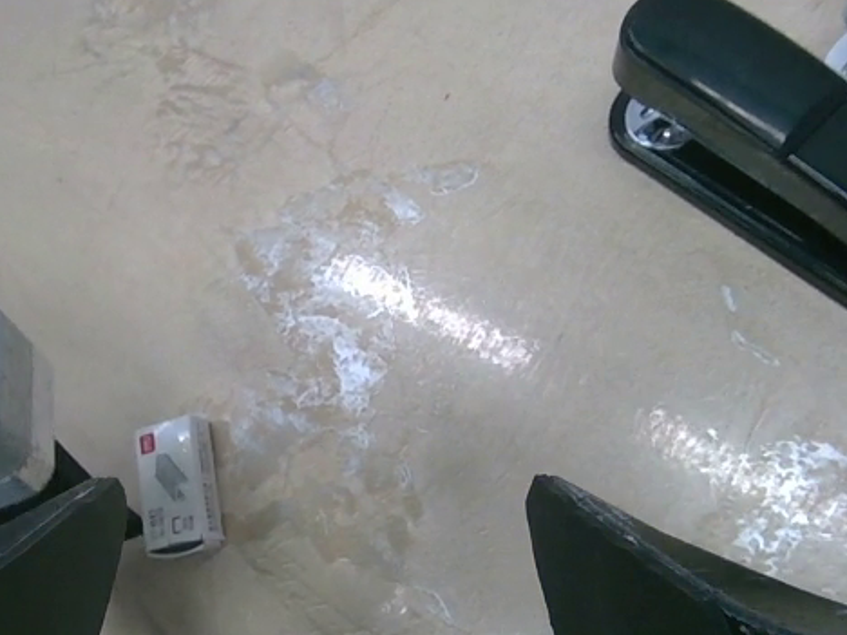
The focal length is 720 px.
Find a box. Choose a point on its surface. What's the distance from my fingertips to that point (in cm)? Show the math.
Where the fingertips would meet: at (322, 493), depth ≈ 14.9 cm
Box: at (176, 451), depth ≈ 30.7 cm
Ahead = object depth - fingertip depth = 30.7 - 14.9 = 15.8 cm
Right of the fingertips ≈ -6.4 cm
Down from the fingertips ≈ 0.1 cm
Straight-line distance = sqrt(ahead^2 + right^2 + down^2) = sqrt(15.8^2 + (-6.4)^2 + 0.1^2) = 17.0 cm
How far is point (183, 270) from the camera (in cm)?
34.3
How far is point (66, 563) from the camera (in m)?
0.119
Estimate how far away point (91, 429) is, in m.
0.352
